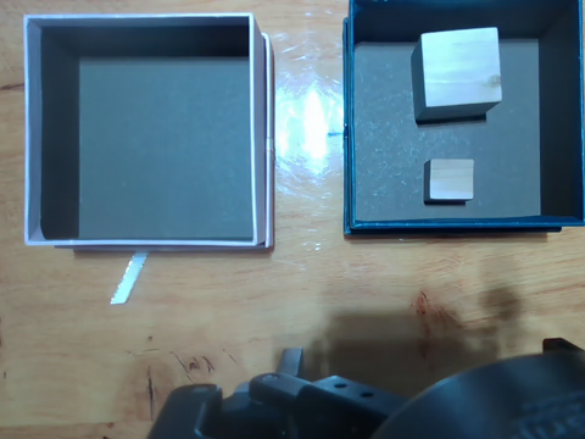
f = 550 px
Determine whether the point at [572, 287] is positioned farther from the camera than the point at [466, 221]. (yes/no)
Yes.

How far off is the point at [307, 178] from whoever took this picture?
42.5 cm.

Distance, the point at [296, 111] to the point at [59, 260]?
21.6 cm.

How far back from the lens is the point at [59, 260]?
43.7 cm.

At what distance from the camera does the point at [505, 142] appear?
40.8 cm.

